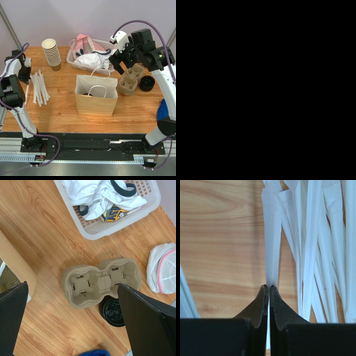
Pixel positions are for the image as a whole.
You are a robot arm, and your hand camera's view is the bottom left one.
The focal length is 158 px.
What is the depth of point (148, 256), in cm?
56.6
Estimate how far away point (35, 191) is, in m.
0.469
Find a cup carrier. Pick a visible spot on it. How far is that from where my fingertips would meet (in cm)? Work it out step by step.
Where the fingertips would meet: pixel (72, 285), depth ≈ 14.9 cm
Cup carrier: pixel (102, 280), depth ≈ 41.6 cm
Ahead = object depth − fingertip depth = 41.6 − 14.9 = 26.7 cm
Right of the fingertips ≈ 7.6 cm
Down from the fingertips ≈ 1.8 cm
Distance = √(ahead² + right² + down²) = √(26.7² + 7.6² + 1.8²) = 27.8 cm
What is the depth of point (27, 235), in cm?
46.9
